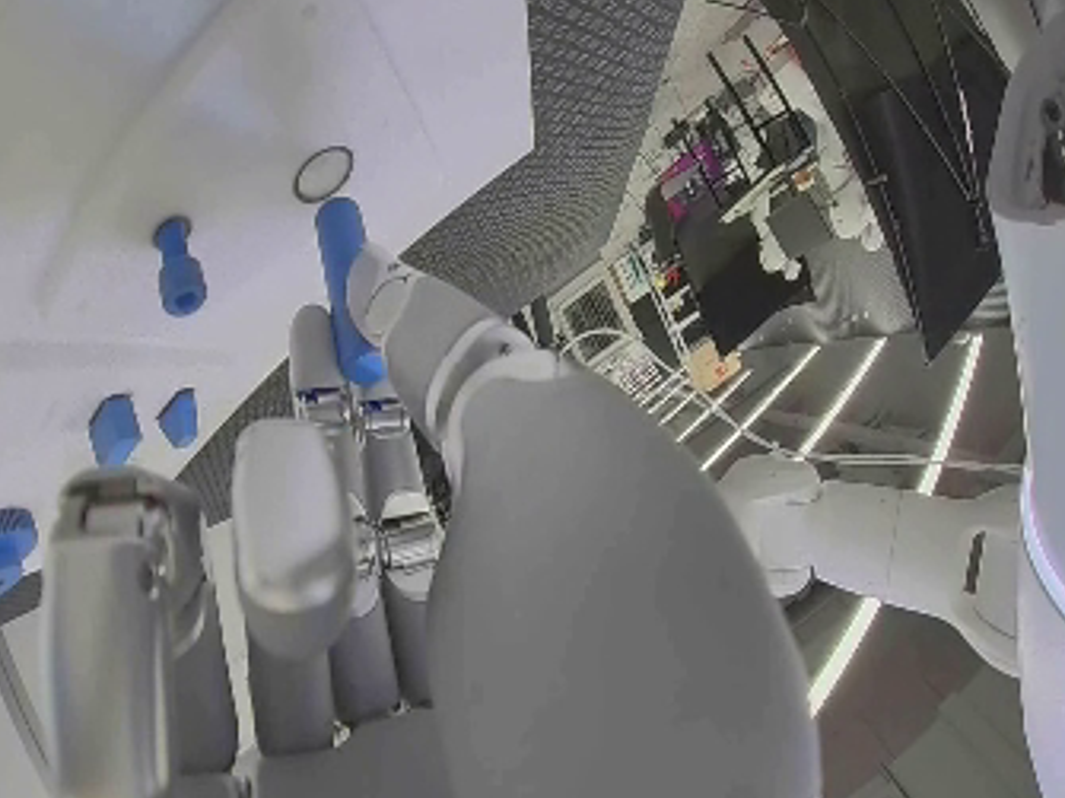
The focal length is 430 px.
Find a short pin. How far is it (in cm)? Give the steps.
Location: (182, 262)
Edges: (174, 217), (185, 315)
Size in pixels = sqrt((185 - 174)^2 + (315 - 217)^2) = 99 px
Real size: about 2.5 cm
Distance = focal length * real size / size in pixels = 430 * 2.5 / 99 = 10.9 cm
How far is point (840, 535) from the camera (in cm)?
32.7
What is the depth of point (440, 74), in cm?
12.7
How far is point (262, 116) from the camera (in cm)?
9.5
